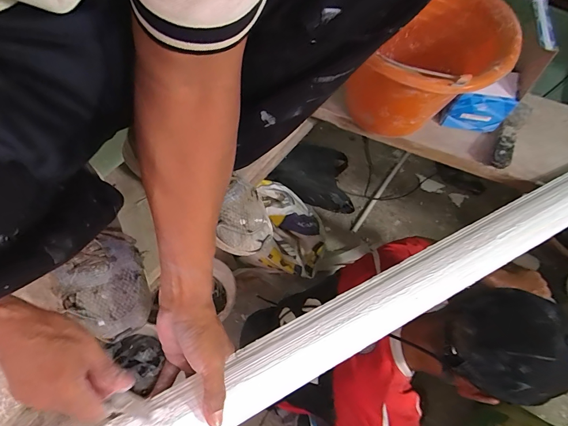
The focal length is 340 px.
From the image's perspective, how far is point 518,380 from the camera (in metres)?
0.464

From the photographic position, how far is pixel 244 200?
502 mm

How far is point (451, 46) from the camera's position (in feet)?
1.939

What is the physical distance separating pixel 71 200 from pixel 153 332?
839mm

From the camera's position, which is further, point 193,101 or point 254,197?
point 254,197

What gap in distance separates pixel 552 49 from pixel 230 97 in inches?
19.28

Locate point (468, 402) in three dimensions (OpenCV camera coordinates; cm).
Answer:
(58.5, 60.5, 108.6)

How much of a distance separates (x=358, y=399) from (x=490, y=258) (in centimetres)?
33.4

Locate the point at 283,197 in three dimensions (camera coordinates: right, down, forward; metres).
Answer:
(-0.007, -0.052, 1.184)

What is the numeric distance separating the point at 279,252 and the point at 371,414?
647 mm

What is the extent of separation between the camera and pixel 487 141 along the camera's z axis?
0.622m

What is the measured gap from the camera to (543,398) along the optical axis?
47.9 centimetres

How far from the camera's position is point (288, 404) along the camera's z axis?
82.0 cm

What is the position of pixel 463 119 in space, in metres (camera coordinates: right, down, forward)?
(0.310, -0.161, 0.623)

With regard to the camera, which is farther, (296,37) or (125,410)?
(125,410)

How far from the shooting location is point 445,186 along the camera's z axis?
157.9cm

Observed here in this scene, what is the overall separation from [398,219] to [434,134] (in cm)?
89.2

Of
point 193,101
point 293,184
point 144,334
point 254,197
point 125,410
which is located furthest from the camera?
point 293,184

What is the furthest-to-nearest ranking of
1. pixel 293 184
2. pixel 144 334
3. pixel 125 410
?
pixel 293 184, pixel 144 334, pixel 125 410

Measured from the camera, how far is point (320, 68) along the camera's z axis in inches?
12.28

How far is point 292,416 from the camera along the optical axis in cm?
82.7

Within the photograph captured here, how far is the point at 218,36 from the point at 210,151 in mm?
97

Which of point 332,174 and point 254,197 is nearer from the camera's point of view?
point 254,197
